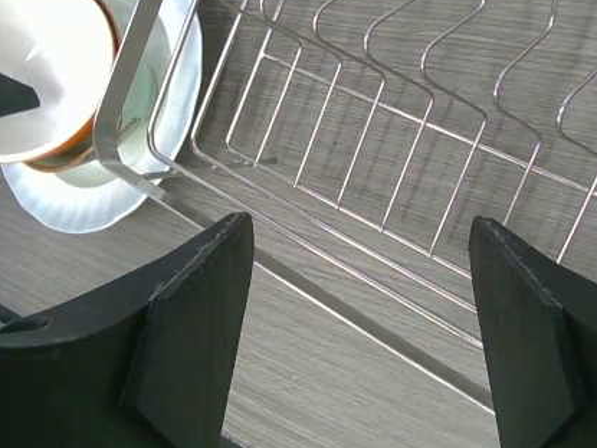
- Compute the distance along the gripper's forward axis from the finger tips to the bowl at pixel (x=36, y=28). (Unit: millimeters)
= 204
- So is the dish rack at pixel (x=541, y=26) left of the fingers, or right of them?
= right
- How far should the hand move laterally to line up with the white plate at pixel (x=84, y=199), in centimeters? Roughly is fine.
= 19 left
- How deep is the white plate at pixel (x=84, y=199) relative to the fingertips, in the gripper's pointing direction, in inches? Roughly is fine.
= 6
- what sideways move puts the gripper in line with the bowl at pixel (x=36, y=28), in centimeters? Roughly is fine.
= 20 left
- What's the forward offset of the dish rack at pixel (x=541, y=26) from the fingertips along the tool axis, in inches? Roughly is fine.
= 7
